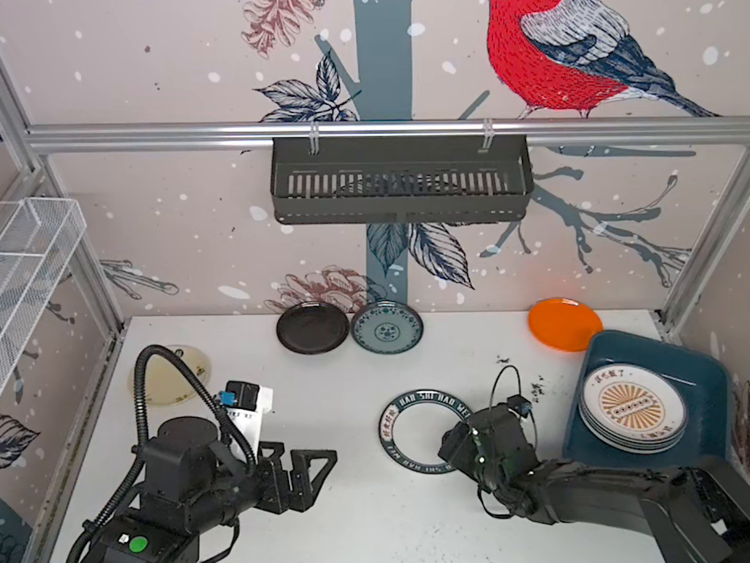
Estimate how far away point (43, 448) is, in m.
1.019
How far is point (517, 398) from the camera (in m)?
0.894
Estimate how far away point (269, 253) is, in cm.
115.3
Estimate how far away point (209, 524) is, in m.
0.602
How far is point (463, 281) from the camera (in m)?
1.215
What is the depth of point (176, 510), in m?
0.551
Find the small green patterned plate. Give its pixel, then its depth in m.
(382, 325), 1.211 m
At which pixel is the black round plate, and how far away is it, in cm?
(310, 328), 130.2 cm
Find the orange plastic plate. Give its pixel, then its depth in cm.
(569, 325), 120.5 cm
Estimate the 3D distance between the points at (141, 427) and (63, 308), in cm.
67.9
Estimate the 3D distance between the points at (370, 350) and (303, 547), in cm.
42.1
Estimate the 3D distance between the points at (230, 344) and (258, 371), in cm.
9.3
